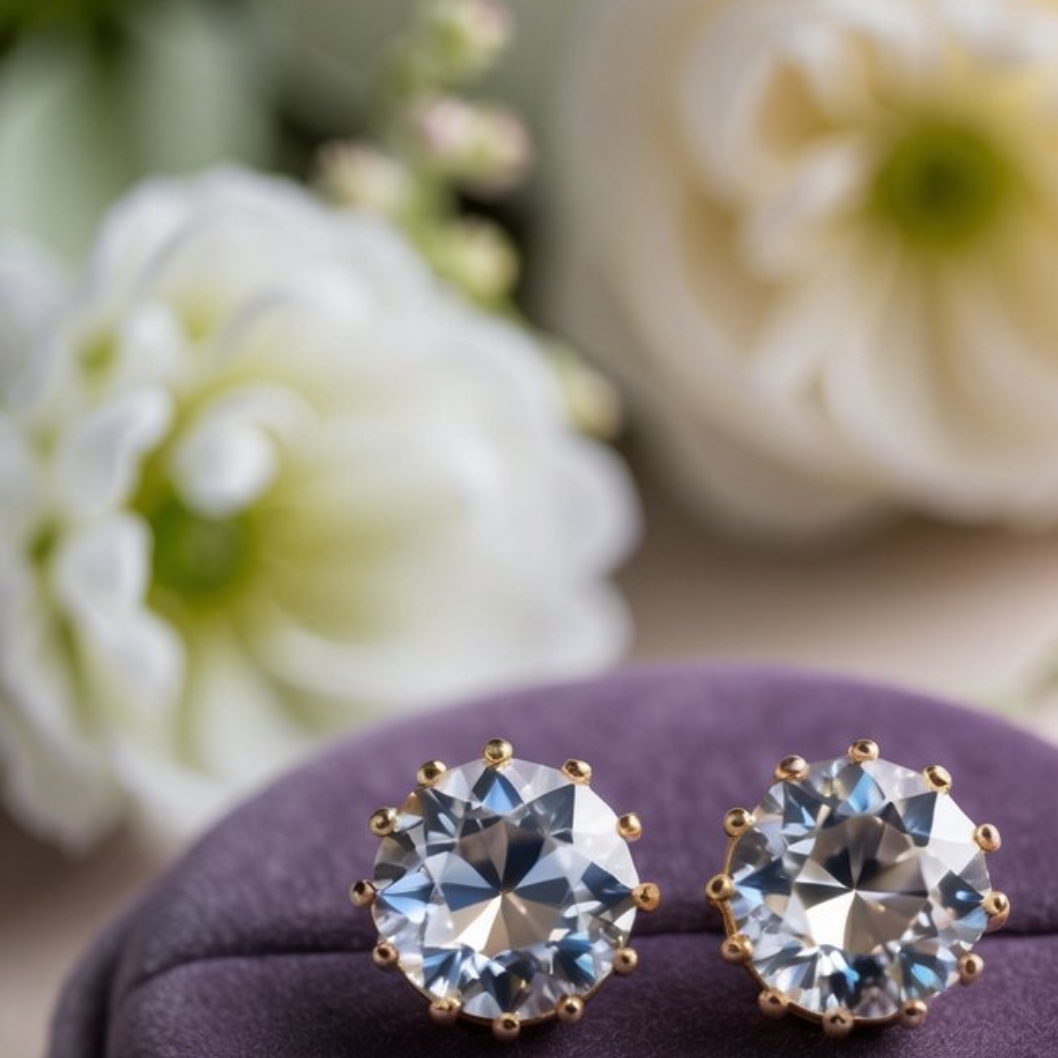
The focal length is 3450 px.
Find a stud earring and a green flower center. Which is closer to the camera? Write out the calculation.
Stud earring: at (504, 889), depth ≈ 14.0 cm
Green flower center: at (943, 182), depth ≈ 18.1 cm
Compare the depths: 14.0 < 18.1
Closer: stud earring
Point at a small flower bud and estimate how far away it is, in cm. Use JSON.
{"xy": [470, 143], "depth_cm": 17.4}
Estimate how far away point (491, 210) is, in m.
0.208
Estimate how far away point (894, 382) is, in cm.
18.0
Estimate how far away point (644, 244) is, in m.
0.179
